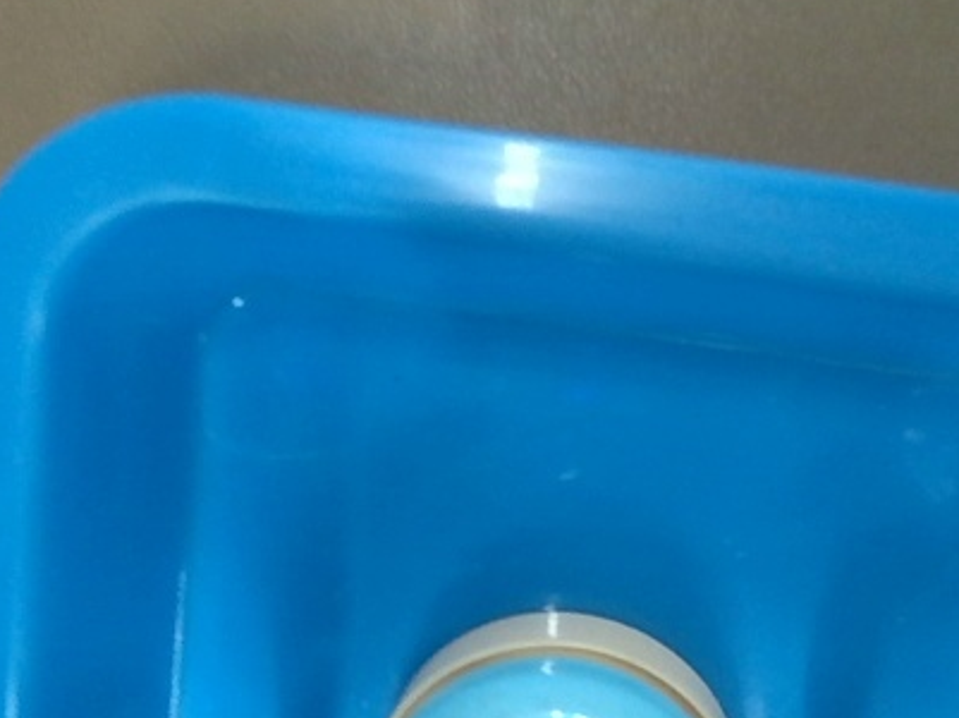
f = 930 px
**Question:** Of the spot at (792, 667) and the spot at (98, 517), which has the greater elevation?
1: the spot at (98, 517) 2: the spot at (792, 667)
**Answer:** 1

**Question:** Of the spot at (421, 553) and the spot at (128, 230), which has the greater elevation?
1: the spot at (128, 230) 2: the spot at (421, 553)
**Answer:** 1

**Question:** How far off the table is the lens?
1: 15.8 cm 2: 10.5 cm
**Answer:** 1

